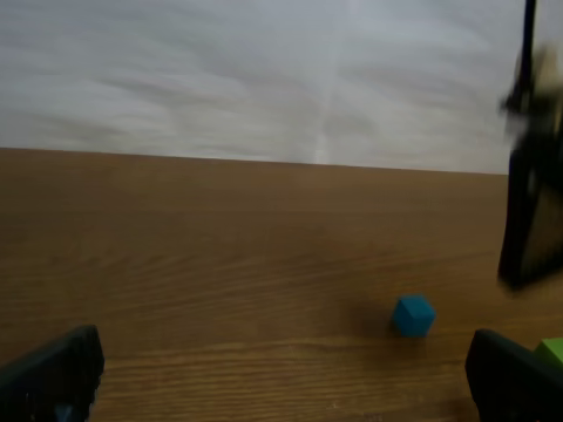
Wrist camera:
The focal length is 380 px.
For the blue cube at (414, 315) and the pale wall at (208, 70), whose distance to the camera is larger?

The pale wall.

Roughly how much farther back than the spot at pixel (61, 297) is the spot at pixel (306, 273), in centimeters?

8.5 cm.

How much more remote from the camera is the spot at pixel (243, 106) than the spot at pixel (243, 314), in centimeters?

25.7 cm.

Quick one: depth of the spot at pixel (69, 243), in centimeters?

39.7 cm.

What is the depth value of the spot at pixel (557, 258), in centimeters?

20.0 cm.

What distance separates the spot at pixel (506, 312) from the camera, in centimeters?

41.4 cm.

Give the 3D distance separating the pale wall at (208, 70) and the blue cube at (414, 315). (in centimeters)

44.0 cm.

